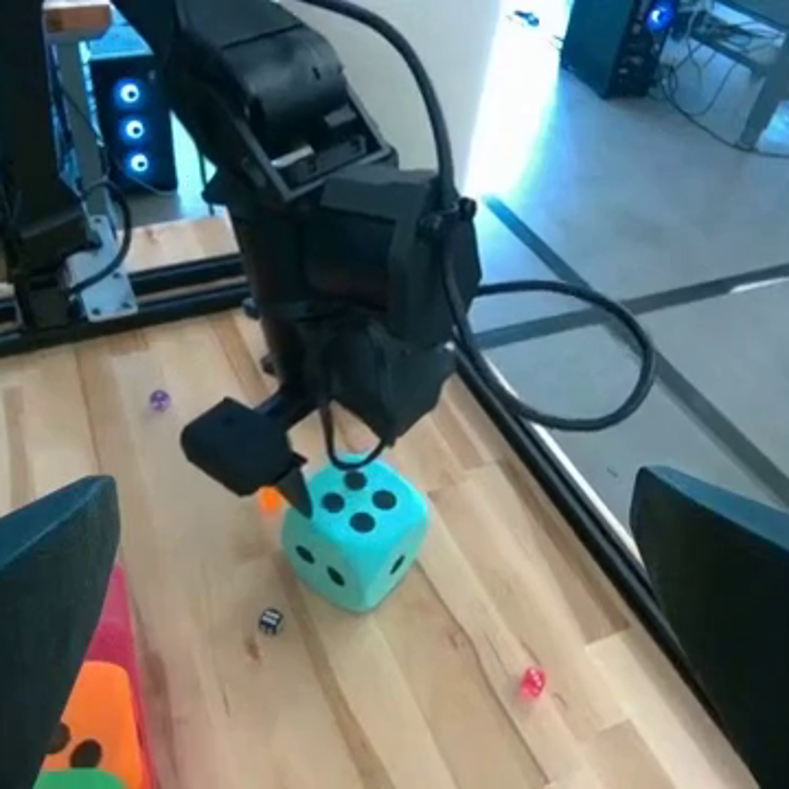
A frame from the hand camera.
how far the teal die from gripper fingers
In m, please. Round it. Answer in JSON. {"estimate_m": 0.37}
